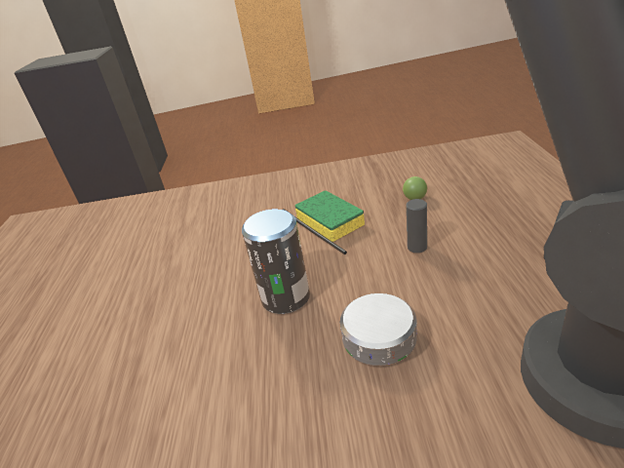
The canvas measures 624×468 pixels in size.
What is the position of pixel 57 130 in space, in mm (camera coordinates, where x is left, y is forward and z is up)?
(849, 1512, 346)

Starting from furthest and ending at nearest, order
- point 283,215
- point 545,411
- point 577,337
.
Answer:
1. point 283,215
2. point 545,411
3. point 577,337

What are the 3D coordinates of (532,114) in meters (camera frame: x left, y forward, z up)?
(-1.251, 2.570, 0.676)

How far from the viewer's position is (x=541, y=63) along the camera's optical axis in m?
0.30

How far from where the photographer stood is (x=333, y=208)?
28.58 inches

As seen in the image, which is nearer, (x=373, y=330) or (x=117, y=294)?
(x=373, y=330)

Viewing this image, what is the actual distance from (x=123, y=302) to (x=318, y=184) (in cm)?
39.9

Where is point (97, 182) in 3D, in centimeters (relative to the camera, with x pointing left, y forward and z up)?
(76.7, 162.8, 18.4)

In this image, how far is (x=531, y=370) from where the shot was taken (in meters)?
0.42

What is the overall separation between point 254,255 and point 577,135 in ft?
1.14

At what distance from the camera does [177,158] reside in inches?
109.72

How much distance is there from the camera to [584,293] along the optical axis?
0.34 meters

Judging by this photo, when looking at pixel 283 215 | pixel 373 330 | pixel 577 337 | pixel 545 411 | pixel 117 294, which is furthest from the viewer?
pixel 117 294

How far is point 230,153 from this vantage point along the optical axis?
2.73 m

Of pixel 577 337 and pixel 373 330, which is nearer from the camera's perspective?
pixel 577 337

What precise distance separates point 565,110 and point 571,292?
0.14 metres

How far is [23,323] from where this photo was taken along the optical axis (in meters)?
0.64

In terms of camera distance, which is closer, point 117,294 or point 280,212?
point 280,212

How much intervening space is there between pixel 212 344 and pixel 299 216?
277mm

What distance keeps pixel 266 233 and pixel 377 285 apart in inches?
6.92

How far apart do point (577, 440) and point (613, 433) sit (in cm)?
3.2

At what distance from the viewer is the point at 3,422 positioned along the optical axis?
1.650 feet

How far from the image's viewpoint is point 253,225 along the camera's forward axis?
536mm
